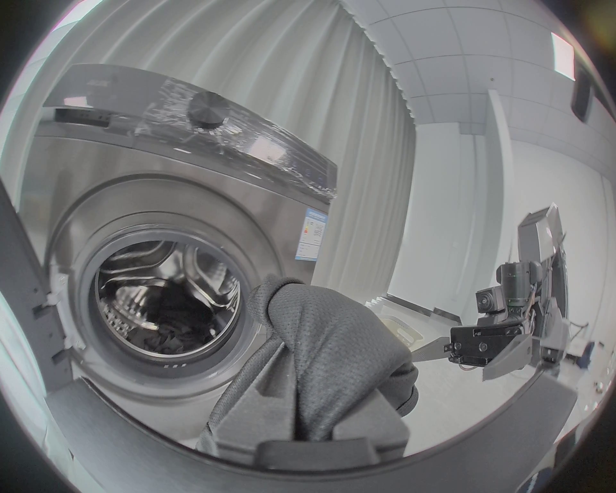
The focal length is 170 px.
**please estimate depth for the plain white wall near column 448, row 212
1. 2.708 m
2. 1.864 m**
2

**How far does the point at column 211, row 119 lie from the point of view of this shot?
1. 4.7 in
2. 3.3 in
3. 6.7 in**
3

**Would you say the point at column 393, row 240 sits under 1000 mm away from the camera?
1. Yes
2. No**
2

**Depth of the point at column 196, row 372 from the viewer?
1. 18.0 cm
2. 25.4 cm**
2

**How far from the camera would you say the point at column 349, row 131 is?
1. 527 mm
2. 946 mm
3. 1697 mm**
2

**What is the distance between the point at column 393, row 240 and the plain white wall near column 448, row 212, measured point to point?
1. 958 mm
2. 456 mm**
1

